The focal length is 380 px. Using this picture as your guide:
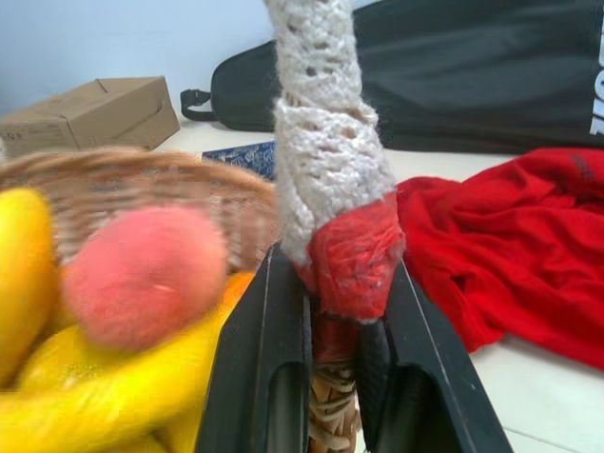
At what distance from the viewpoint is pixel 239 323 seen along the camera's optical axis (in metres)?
0.06

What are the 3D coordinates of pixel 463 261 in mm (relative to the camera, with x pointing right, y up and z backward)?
(109, -23, -255)

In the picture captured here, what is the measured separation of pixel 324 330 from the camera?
0.07m

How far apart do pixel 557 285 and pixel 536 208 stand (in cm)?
5.8

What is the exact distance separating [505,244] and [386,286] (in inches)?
9.41

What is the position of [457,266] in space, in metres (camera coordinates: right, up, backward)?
(0.102, -0.026, -0.246)

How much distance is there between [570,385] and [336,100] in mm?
240

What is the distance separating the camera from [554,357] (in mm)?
231

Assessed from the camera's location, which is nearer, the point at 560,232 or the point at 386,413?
the point at 386,413

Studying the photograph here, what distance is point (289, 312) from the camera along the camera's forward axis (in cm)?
6.2

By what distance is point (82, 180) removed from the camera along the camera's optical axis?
18.8 centimetres

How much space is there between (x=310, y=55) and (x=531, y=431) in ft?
0.73

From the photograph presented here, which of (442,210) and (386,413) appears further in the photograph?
(442,210)

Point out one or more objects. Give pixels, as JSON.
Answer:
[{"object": "peach", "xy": [145, 276]}]

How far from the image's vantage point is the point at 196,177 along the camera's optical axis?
18.8 centimetres

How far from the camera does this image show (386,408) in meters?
0.06

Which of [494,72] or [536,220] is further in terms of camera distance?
[494,72]

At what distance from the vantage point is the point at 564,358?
0.23 metres
